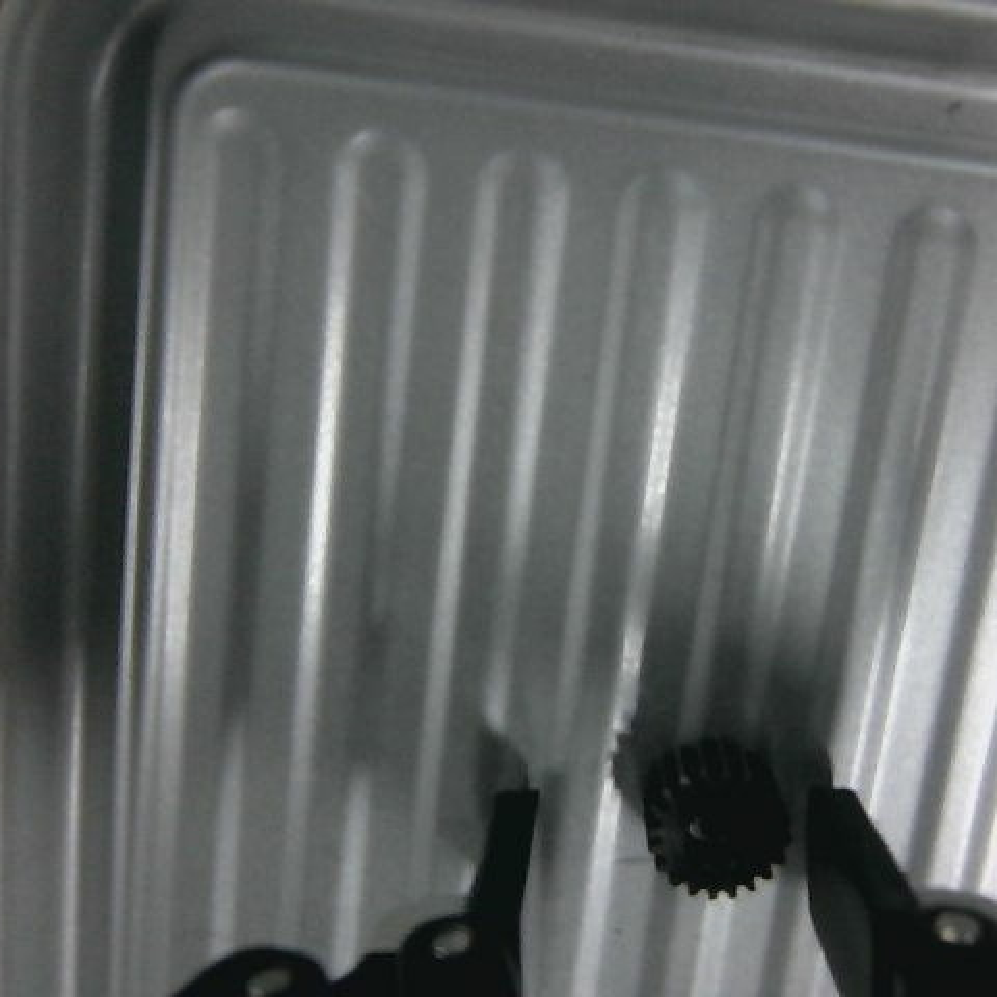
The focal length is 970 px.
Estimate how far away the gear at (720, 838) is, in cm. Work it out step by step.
True span ≈ 2.2 cm
Edges: (694, 744), (735, 893)
Span in the image = √((735 − 694)² + (893 − 744)²) = 155 px
Distance = focal length × true span / span in the image = 970 × 2.2 / 155 = 13.8 cm
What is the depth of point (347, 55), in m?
0.136
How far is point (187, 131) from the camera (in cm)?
13.7
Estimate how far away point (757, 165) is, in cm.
13.9
